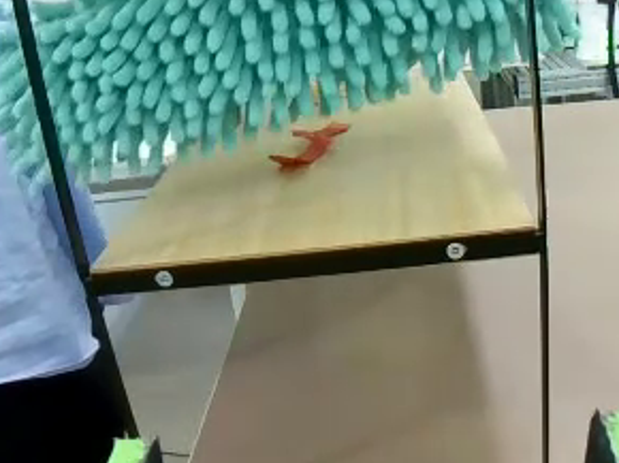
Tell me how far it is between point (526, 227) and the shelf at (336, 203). 9.8 centimeters
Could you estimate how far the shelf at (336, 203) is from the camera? 37.5 centimeters
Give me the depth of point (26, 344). 50.9 centimeters
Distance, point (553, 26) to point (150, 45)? 18.0 centimeters
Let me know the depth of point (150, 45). 33.4 centimeters
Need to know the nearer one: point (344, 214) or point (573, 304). point (344, 214)
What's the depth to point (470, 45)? 33.1 centimeters
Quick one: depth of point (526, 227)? 31.8 centimeters
